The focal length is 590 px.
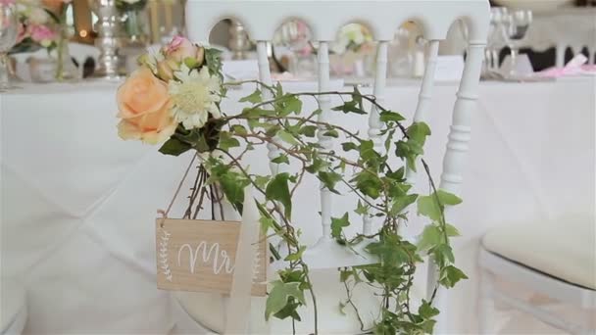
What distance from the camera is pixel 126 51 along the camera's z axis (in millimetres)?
1646

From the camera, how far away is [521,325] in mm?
1341

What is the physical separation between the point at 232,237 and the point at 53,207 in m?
0.44

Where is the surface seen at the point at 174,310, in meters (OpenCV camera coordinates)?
(-0.21, 0.25, 1.03)

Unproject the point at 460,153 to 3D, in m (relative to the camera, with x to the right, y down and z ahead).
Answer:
(0.22, -0.02, 0.79)

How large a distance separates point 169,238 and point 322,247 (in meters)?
0.20

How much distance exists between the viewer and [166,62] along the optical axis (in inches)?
22.3

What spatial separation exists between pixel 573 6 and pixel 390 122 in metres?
3.21

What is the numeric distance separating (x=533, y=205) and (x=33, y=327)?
3.07ft

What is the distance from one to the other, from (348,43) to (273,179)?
127 centimetres

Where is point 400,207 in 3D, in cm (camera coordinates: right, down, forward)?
(11, 4, 63)

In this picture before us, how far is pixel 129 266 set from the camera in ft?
3.22

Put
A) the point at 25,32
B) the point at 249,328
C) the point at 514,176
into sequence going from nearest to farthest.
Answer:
the point at 249,328
the point at 514,176
the point at 25,32

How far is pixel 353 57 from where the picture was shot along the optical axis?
2100mm

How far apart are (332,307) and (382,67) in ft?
1.02

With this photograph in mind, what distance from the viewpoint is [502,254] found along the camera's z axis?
1108 mm

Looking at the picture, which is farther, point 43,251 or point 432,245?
point 43,251

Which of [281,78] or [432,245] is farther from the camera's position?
[281,78]

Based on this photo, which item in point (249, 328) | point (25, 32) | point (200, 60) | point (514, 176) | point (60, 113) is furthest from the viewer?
point (25, 32)

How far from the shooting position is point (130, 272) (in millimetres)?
984

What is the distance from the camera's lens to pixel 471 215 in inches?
44.2

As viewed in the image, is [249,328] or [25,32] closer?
[249,328]

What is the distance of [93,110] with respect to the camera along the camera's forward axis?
910 millimetres
